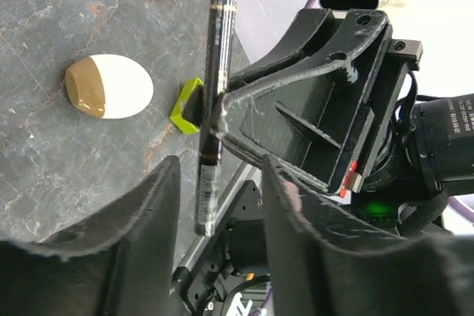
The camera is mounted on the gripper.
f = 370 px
I need the width of the white egg-shaped sponge at x=108, y=86.
2.4 in
please estimate depth for the white egg-shaped sponge at x=108, y=86
13.1 in
